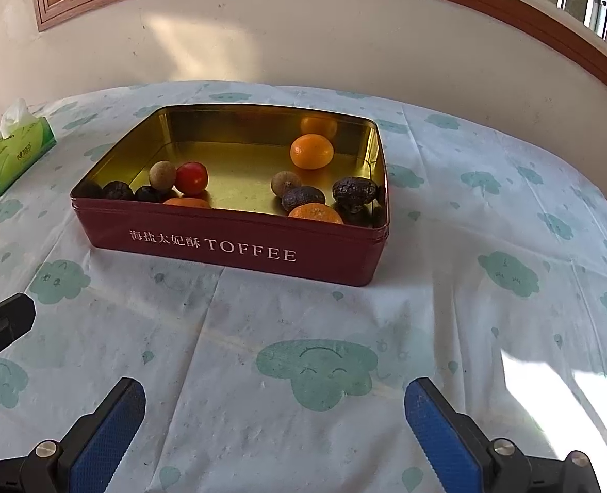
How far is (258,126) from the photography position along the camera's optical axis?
324 millimetres

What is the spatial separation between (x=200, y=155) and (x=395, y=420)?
0.305 m

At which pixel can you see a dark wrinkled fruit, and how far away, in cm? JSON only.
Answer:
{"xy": [355, 191], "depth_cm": 25.0}

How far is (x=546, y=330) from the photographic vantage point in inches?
7.89

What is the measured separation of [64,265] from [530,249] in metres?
0.435

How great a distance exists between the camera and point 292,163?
1.039 ft

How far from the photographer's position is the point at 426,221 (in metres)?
0.270

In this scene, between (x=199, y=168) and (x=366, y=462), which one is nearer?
(x=366, y=462)

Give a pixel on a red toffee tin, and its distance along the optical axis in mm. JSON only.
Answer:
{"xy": [236, 244], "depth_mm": 201}

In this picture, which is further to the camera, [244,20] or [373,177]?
[244,20]

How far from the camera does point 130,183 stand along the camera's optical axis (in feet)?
0.931

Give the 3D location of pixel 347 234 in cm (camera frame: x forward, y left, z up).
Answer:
(18.4, -2.6, 0.7)

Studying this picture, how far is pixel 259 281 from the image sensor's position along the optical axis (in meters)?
0.211

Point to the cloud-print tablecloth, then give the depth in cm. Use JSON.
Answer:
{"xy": [329, 430], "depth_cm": 14.6}

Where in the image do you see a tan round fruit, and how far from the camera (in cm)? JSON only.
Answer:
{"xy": [163, 175], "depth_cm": 23.9}

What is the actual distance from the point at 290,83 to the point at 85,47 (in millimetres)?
558

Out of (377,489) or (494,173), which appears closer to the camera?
(377,489)

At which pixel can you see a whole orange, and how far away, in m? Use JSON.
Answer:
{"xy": [311, 151], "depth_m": 0.292}

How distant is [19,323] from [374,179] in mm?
288

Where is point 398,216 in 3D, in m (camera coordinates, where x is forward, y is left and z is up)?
(0.272, -0.084, 0.028)

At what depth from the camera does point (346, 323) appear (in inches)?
7.61

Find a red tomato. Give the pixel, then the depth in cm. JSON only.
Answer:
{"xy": [191, 178], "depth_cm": 25.7}

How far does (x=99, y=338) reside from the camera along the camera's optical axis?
0.555 feet
